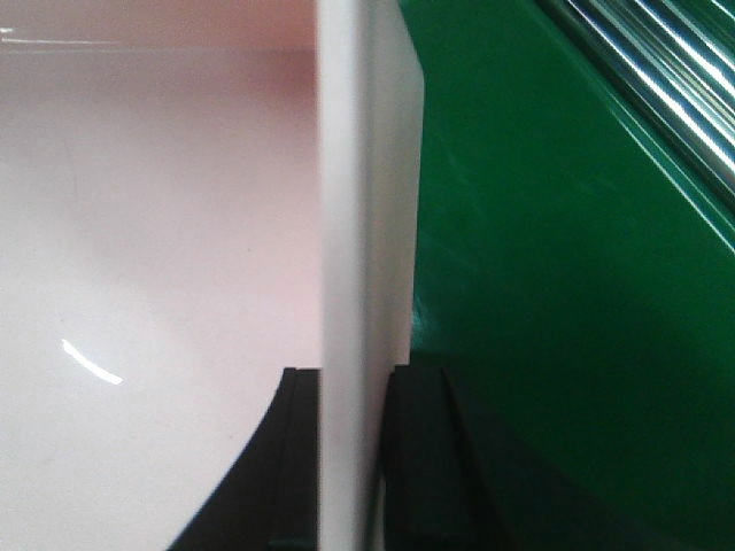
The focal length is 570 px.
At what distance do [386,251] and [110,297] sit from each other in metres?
0.147

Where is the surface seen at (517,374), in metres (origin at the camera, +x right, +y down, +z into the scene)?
(0.099, 0.078, 0.377)

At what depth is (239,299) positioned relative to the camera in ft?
0.769

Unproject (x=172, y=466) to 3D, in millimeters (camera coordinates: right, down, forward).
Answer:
(-74, 80, 218)

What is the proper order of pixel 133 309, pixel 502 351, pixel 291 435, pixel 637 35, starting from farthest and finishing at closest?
1. pixel 637 35
2. pixel 502 351
3. pixel 133 309
4. pixel 291 435

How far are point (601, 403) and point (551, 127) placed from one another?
201 millimetres

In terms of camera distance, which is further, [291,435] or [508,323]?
[508,323]

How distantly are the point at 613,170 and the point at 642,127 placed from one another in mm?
40

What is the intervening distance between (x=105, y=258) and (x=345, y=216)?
6.73 inches

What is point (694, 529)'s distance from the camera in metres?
0.331

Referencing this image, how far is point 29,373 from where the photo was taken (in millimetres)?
219

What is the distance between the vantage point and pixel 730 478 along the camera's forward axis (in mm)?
332

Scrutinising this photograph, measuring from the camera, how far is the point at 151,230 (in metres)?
0.230

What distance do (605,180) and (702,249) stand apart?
0.076 m

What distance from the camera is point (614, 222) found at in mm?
394

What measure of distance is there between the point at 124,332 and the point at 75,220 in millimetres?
49

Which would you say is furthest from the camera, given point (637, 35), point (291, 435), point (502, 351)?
point (637, 35)

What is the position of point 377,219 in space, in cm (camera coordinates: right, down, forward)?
(0.2, -0.7, 10.9)

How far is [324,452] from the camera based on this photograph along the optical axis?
8.6 cm

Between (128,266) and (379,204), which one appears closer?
(379,204)

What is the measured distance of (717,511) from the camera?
12.95 inches

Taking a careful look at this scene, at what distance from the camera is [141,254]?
0.755 feet

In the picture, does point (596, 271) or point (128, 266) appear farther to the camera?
point (596, 271)
